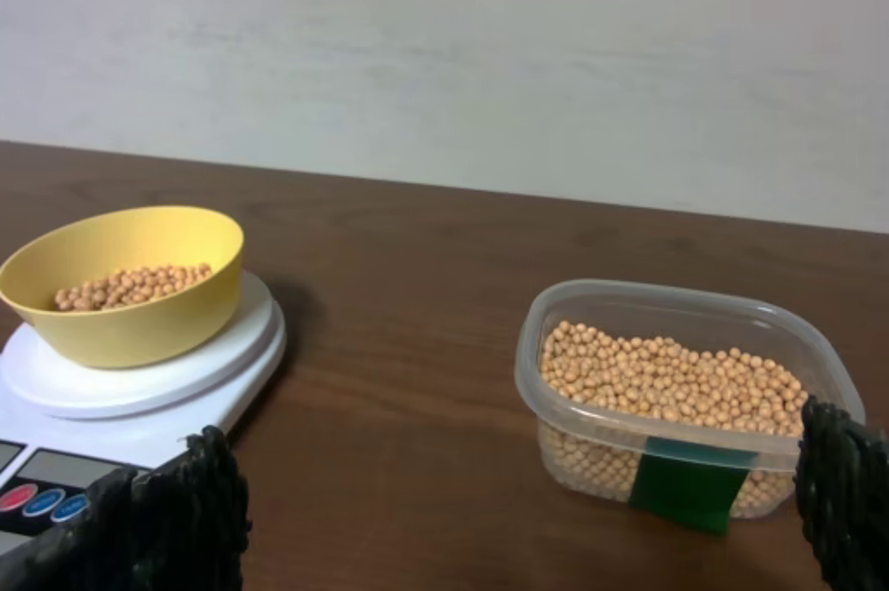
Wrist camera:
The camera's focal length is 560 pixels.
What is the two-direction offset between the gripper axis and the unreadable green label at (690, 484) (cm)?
8.4 centimetres right, then 12.0 centimetres down.
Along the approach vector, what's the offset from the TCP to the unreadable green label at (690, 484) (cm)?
Roughly 12.0 centimetres.
